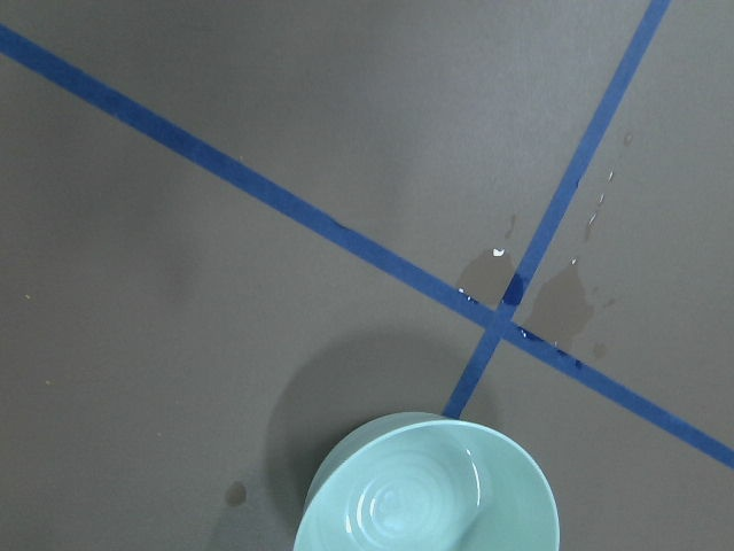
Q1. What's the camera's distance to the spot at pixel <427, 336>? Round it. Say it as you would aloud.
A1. ten inches

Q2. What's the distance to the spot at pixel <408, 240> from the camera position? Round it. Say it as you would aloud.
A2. ten inches

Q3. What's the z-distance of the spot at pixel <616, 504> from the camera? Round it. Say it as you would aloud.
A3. twelve inches

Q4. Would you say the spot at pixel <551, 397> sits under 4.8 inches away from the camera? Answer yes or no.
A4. no

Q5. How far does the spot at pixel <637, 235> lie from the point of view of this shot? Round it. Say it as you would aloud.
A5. eleven inches

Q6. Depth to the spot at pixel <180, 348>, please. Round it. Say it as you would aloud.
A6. nine inches

